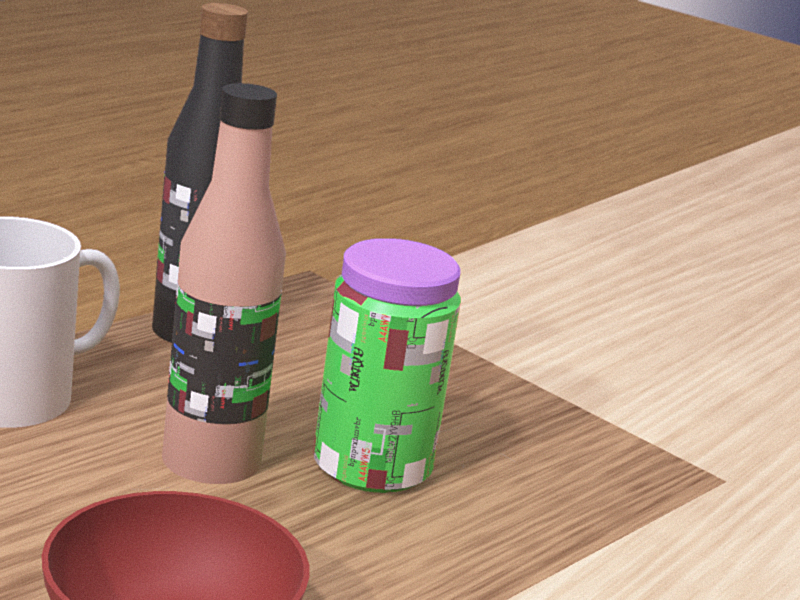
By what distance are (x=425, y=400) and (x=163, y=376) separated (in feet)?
0.69

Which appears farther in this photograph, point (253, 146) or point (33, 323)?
point (33, 323)

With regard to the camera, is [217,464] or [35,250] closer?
[217,464]

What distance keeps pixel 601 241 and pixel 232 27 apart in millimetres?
494

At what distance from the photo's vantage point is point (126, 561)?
0.82 meters

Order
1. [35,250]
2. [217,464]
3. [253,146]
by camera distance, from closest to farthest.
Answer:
[253,146], [217,464], [35,250]

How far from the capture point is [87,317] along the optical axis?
8.646 feet

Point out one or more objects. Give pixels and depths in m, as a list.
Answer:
- mug [44, 317]: 0.942 m
- bottle [227, 304]: 0.887 m

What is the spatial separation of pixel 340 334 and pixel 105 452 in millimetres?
161

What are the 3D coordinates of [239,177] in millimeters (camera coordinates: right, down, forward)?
(-88, -67, 873)

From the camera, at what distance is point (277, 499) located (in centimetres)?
92.6

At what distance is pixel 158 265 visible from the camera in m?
1.09

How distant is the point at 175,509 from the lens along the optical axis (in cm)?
83.0

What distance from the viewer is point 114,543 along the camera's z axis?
81.7 centimetres

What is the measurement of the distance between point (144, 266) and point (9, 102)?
95.8cm

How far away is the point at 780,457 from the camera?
3.499ft

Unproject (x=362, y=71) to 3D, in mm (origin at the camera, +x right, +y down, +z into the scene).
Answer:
(-101, -618, 4291)

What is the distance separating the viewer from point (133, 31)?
171.07 inches
